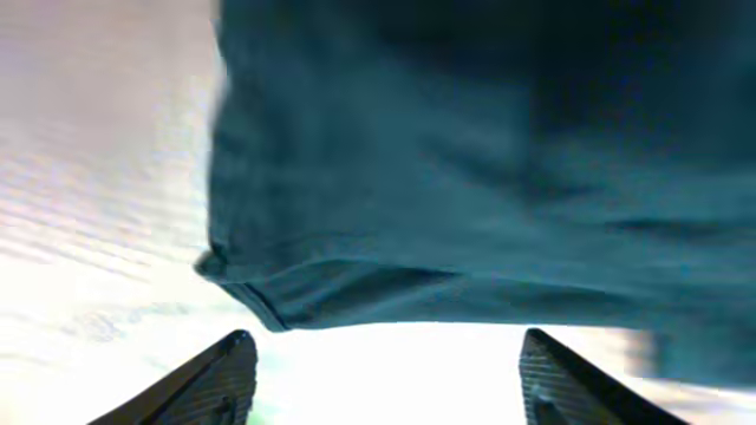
How should I move — left/right, up/down — so the gripper aims at the dark garment at column 484, row 167?
35 mm right, 30 mm up
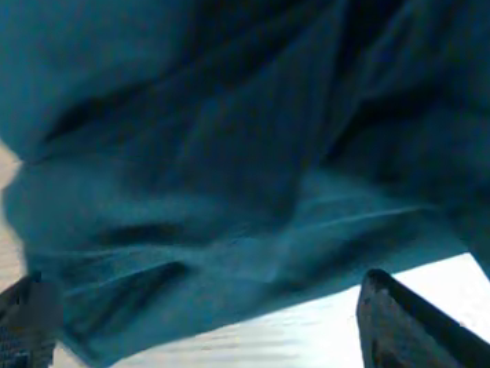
How should I move — left/right, up/down — so the gripper aims at the dark garment at column 307, row 72?
31 mm right, 33 mm up
